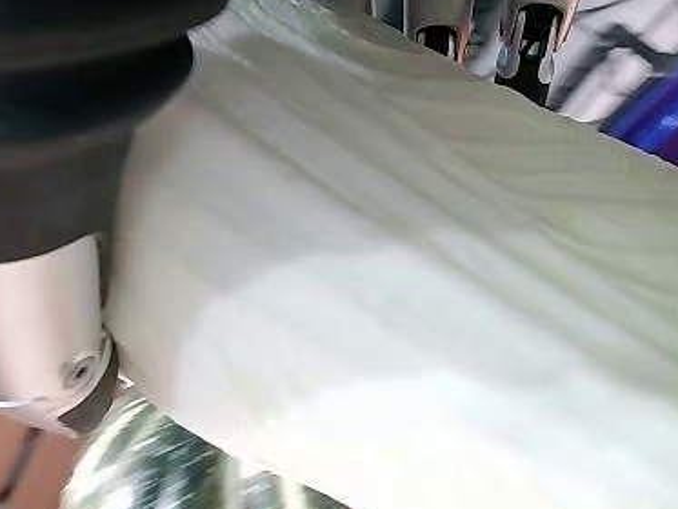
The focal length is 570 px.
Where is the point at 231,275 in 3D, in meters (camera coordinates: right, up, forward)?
(-0.014, -0.003, 0.075)

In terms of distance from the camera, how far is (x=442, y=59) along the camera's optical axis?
0.291ft

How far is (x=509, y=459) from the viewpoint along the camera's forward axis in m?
0.070

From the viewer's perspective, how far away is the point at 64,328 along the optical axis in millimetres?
69

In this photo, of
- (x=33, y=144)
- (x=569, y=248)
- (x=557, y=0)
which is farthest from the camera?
(x=557, y=0)

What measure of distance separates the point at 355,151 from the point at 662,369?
48 mm

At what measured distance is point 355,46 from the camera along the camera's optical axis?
0.087 meters

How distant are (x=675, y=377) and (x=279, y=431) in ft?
0.166

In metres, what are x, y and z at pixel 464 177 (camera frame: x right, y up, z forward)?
(0.017, 0.011, 0.077)

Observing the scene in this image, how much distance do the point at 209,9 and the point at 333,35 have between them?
0.032 meters

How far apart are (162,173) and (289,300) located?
24 millimetres

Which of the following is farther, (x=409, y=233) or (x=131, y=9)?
(x=409, y=233)

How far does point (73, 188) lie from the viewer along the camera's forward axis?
59 millimetres

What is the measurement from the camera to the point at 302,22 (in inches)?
3.48

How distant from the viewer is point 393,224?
0.244 feet

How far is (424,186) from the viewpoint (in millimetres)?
77

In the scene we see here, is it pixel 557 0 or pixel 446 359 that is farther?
pixel 557 0
